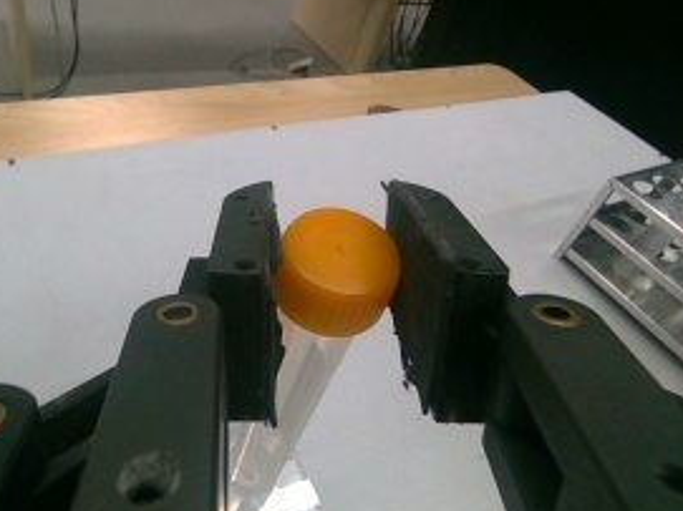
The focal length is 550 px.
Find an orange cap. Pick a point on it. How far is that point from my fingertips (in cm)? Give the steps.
Where the fingertips would meet: pixel (324, 253), depth: about 11.2 cm
Orange cap: pixel (338, 270), depth: about 9.7 cm
Ahead = object depth - fingertip depth = 9.7 - 11.2 = -1.5 cm
Right of the fingertips: about 0.1 cm
Down from the fingertips: about 0.2 cm
Total distance = sqrt(ahead^2 + right^2 + down^2) = sqrt((-1.5)^2 + 0.1^2 + 0.2^2) = 1.5 cm
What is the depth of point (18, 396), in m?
0.062
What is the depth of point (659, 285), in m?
0.352
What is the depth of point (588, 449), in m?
0.052
